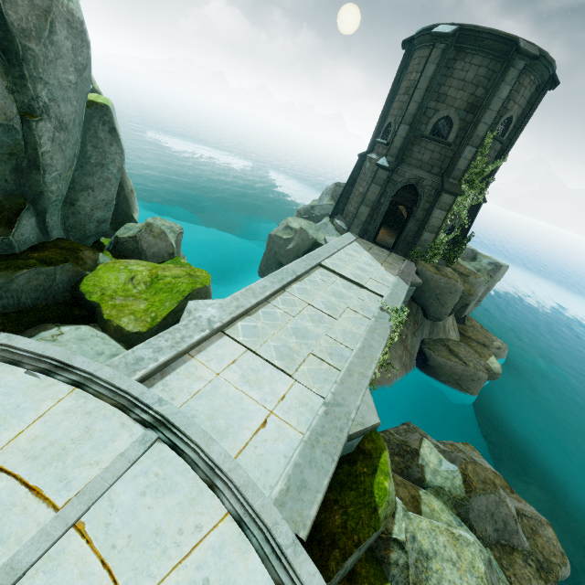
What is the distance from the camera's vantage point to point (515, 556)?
818cm

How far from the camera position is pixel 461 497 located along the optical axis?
8516mm

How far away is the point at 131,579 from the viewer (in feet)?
10.4

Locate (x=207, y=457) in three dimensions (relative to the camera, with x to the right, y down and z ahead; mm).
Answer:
(-1238, 2415, 4281)

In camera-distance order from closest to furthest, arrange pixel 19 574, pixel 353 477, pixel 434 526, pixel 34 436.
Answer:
1. pixel 19 574
2. pixel 34 436
3. pixel 353 477
4. pixel 434 526

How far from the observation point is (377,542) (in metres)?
5.78

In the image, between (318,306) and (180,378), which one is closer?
(180,378)

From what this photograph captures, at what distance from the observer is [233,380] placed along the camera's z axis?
19.3 ft

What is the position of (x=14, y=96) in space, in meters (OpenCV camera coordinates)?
(-5.31, -3.74, 5.58)

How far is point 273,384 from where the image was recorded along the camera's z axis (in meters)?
6.10

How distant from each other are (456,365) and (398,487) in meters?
9.51

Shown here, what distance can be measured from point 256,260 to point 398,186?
15251 millimetres

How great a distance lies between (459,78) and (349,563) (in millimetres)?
17535

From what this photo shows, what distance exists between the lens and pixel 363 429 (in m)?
5.56

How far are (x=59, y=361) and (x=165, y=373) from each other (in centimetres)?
165

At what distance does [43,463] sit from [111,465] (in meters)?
0.79

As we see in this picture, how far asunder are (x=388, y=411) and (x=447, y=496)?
17.2ft

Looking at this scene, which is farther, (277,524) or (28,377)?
(28,377)

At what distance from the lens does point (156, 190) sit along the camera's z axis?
41188 mm

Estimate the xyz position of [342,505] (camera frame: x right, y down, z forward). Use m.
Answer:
(0.93, 3.99, 5.46)

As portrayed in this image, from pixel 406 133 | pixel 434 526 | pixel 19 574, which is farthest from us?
pixel 406 133

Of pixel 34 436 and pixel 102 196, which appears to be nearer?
pixel 34 436

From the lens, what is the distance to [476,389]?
1585 cm
